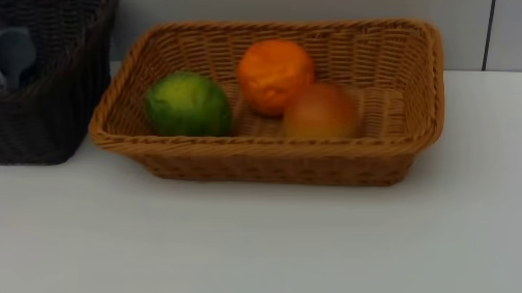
What's the end-to-end length of the tan basket seen at (386, 60)? [cm] Answer: 29.9
How far off is the dark basket seen at (40, 119) from whoever took this picture? [cm] Answer: 55.4
How far apart, point to point, are the dark basket seen at (40, 119) and the tan basket seen at (386, 60)? [cm] Answer: 33.2
